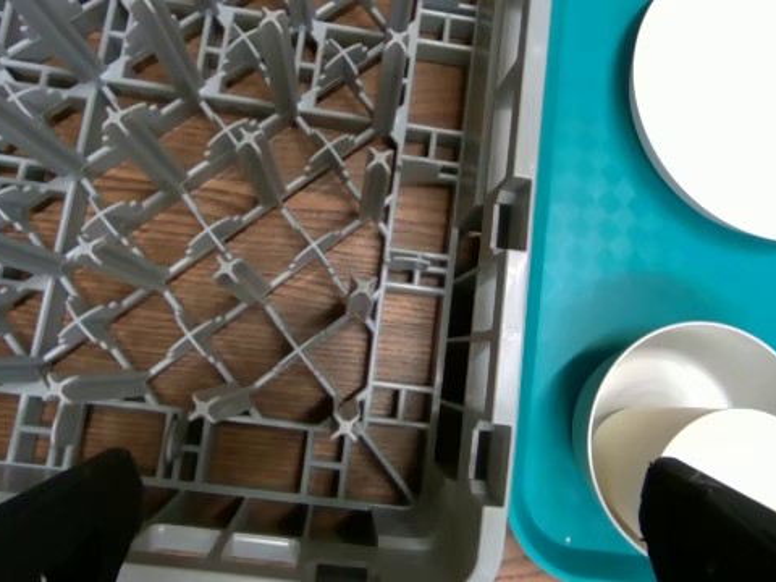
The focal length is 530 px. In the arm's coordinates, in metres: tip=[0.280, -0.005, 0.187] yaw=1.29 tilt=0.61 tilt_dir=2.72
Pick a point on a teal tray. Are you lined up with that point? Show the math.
Teal tray: at (641, 267)
Spot straight below the gripper: (356, 408)
Gap right in the image ≈ 0.167 m
Gap up in the image ≈ 0.080 m
Image right, in the arm's axes = (cos(yaw), sin(yaw)) = (cos(1.29), sin(1.29)) = (0.277, 0.961)
Image up, in the arm's axes = (-sin(yaw), cos(yaw)) = (-0.961, 0.277)
Move = gap right × image right + gap up × image up = 0.167 × (0.277, 0.961) + 0.080 × (-0.961, 0.277) = (-0.031, 0.183) m
Goal = tip + move = (0.280, -0.005) + (-0.031, 0.183) = (0.249, 0.178) m
Length of the move = √((-0.031)² + 0.183²) = 0.186 m
Lined up (within 0.02 m)? 0.186 ≥ 0.02, so no
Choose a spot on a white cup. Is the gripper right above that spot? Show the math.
White cup: at (738, 443)
Spot straight below the gripper: (356, 408)
Gap right in the image ≈ 0.151 m
Gap up in the image ≈ -0.008 m
Image right, in the arm's axes = (cos(yaw), sin(yaw)) = (cos(1.29), sin(1.29)) = (0.277, 0.961)
Image up, in the arm's axes = (-sin(yaw), cos(yaw)) = (-0.961, 0.277)
Move = gap right × image right + gap up × image up = 0.151 × (0.277, 0.961) + (-0.008) × (-0.961, 0.277) = (0.050, 0.143) m
Goal = tip + move = (0.280, -0.005) + (0.050, 0.143) = (0.330, 0.138) m
Length of the move = √(0.050² + 0.143²) = 0.151 m
Lined up (within 0.02 m)? 0.151 ≥ 0.02, so no
